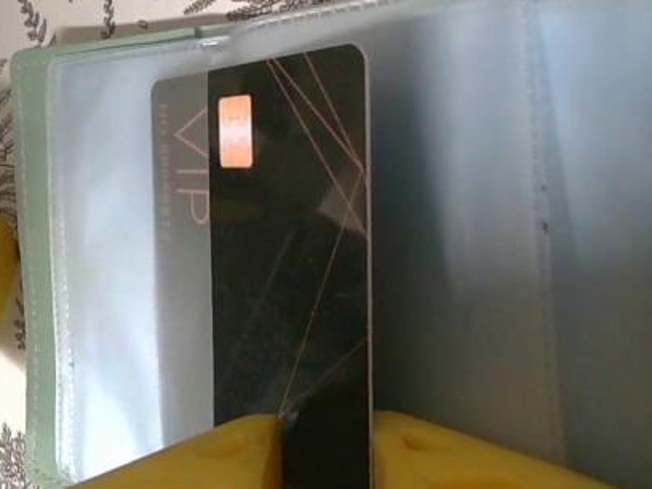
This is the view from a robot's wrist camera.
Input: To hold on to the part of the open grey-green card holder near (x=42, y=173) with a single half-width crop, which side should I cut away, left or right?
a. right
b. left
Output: a
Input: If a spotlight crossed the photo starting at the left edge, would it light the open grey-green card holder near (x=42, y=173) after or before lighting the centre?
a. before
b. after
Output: a
